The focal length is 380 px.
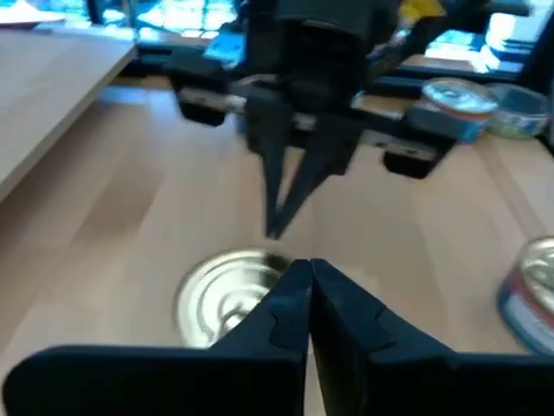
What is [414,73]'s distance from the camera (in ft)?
1.707

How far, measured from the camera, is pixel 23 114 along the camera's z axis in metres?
0.330

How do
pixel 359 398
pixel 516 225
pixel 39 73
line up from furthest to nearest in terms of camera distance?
pixel 39 73 → pixel 516 225 → pixel 359 398

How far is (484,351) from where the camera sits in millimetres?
242

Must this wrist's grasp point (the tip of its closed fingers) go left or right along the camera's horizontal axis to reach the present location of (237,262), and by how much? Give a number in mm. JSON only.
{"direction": "left", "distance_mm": 39}

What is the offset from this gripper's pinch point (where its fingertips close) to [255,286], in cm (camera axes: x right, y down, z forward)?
(-2.4, 3.5, 15.6)

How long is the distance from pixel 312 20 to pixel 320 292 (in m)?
0.154

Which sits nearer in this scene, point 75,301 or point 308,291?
point 308,291

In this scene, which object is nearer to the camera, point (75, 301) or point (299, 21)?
point (299, 21)

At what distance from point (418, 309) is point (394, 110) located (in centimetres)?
29.8

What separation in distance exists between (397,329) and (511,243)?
307 mm

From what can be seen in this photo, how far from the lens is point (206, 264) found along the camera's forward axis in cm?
27.8

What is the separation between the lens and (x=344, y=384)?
7.2cm

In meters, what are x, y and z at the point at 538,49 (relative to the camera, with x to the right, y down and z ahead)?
(0.330, -0.200, 0.473)

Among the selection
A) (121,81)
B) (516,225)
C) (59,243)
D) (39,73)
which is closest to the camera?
(59,243)

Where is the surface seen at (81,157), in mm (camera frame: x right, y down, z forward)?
(-191, -49, 362)

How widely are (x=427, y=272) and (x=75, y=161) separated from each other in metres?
0.332

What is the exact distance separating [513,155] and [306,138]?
12.44 inches

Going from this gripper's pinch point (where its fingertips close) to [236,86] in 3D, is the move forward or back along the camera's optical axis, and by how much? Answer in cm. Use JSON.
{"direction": "forward", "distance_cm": 12.3}

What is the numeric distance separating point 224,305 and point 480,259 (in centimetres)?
20.7

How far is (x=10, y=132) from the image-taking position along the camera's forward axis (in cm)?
30.9

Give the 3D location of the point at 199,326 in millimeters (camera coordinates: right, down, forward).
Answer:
(-50, 76, 239)

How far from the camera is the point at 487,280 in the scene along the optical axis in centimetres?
28.5

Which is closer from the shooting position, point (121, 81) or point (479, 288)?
point (479, 288)

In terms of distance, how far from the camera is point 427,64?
55.2 centimetres

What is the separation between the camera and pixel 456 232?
321 mm

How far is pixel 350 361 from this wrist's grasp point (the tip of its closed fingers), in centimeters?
4.2
